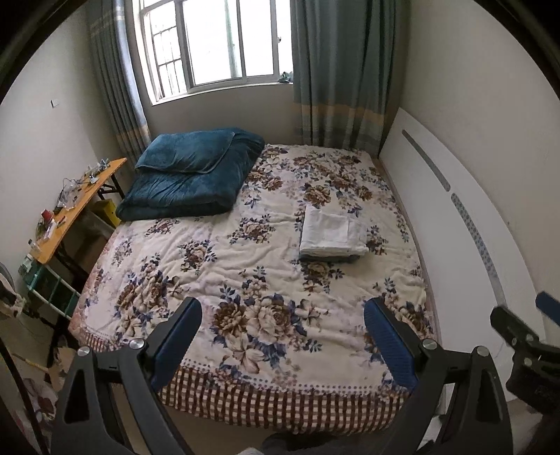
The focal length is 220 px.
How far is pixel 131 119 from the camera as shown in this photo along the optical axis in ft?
4.791

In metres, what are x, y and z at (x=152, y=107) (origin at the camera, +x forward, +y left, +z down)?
(1.526, 1.245, -1.307)

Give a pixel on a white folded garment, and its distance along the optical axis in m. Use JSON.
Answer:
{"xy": [330, 233], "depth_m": 0.839}

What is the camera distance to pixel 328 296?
758 millimetres

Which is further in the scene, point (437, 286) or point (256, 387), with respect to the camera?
point (437, 286)

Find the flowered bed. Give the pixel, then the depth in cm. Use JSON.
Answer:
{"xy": [216, 251], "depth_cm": 90.6}

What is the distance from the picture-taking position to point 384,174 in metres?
1.324

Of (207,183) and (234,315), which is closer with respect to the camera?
(234,315)

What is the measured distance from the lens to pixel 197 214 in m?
1.057

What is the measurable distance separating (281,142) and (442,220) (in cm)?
144.4

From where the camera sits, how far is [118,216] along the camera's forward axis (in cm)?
111.9

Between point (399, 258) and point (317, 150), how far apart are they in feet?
3.290

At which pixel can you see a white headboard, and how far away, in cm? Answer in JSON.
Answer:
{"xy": [455, 216], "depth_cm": 68.0}

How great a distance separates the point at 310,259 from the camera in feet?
2.836

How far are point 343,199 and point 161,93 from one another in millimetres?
2052

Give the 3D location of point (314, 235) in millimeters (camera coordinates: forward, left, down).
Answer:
(830, -136, -19)

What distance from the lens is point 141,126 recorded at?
61.33 inches

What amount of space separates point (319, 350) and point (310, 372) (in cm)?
8.1

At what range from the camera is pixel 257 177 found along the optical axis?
49.47 inches

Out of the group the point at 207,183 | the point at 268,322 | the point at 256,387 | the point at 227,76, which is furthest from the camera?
the point at 227,76

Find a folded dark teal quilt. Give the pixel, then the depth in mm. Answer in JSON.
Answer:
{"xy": [188, 175], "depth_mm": 1112}

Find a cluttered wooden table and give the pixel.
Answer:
(70, 210)
